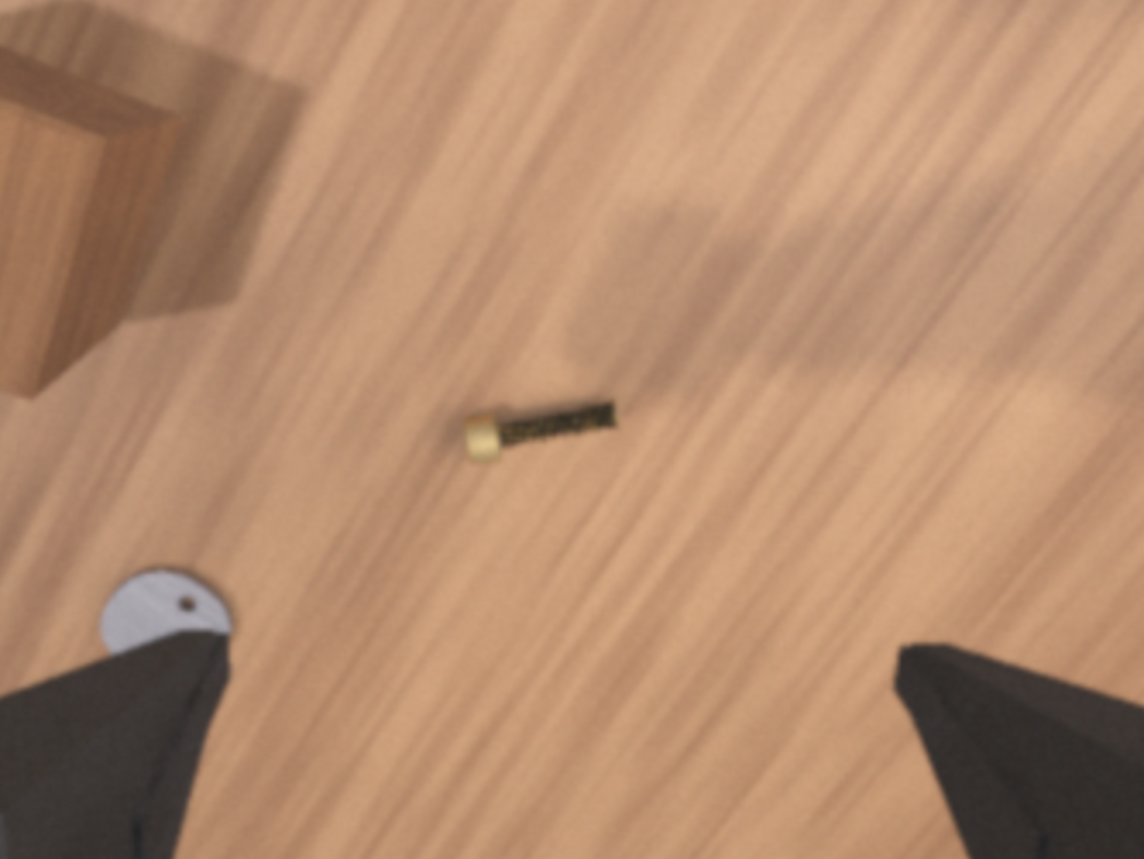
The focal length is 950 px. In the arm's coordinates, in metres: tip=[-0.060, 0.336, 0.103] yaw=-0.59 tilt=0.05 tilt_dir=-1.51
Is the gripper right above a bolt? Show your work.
Bolt: pixel (534, 431)
Going straight down, the gripper lands at: (514, 382)
Offset right in the picture ≈ 0.004 m
Offset up in the picture ≈ -0.007 m
Picture right, in the arm's axes = (cos(yaw), sin(yaw)) = (cos(-0.59), sin(-0.59)) = (0.831, -0.556)
Picture up, in the arm's axes = (-sin(yaw), cos(yaw)) = (0.556, 0.831)
Move = offset right × picture right + offset up × picture up = 0.004 × (0.831, -0.556) + (-0.007) × (0.556, 0.831) = (-0.001, -0.008) m
Goal = tip + move = (-0.060, 0.336) + (-0.001, -0.008) = (-0.061, 0.328) m
Length of the move = √((-0.001)² + (-0.008)²) = 0.008 m
Lined up (within 0.02 m)? 0.008 < 0.02, so yes
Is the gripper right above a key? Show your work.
Key: pixel (163, 606)
Going straight down, the gripper lands at: (514, 382)
Offset right in the picture ≈ -0.069 m
Offset up in the picture ≈ -0.048 m
Picture right, in the arm's axes = (cos(yaw), sin(yaw)) = (cos(-0.59), sin(-0.59)) = (0.831, -0.556)
Picture up, in the arm's axes = (-sin(yaw), cos(yaw)) = (0.556, 0.831)
Move = offset right × picture right + offset up × picture up = -0.069 × (0.831, -0.556) + (-0.048) × (0.556, 0.831) = (-0.084, -0.002) m
Goal = tip + move = (-0.060, 0.336) + (-0.084, -0.002) = (-0.144, 0.334) m
Length of the move = √((-0.084)² + (-0.002)²) = 0.084 m
Lined up (within 0.02 m)? 0.084 ≥ 0.02, so no
